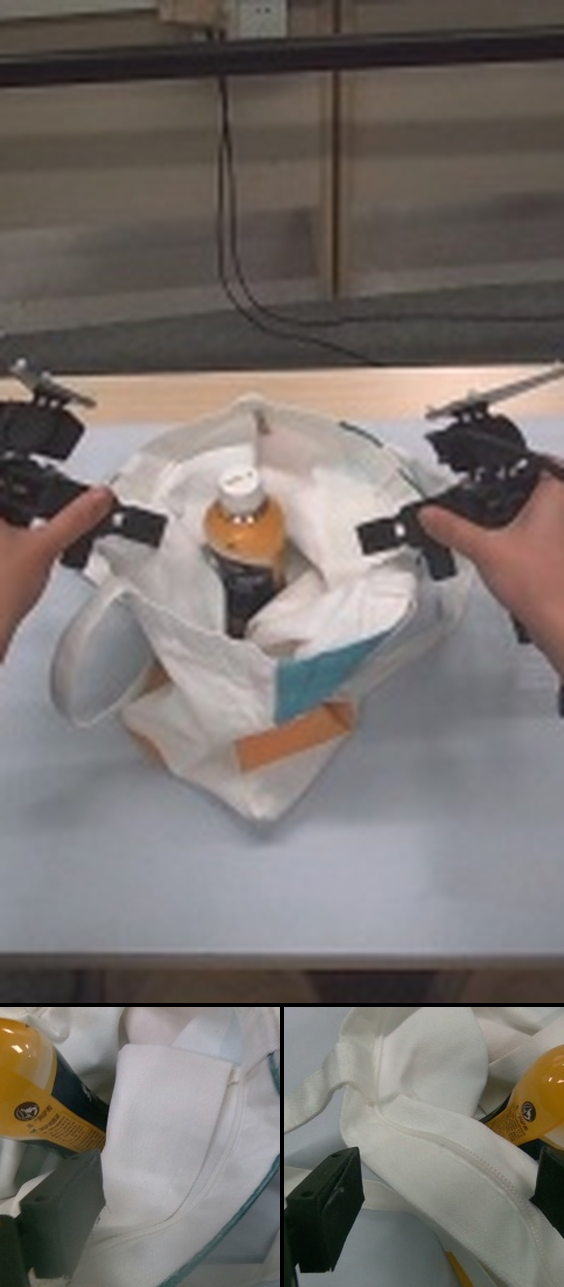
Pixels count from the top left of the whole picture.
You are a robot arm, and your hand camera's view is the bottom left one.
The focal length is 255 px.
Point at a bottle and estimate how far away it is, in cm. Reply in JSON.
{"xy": [6, 1095], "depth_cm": 11.4}
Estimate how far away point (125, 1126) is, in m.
0.142
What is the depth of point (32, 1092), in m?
0.120
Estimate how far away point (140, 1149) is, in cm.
14.0
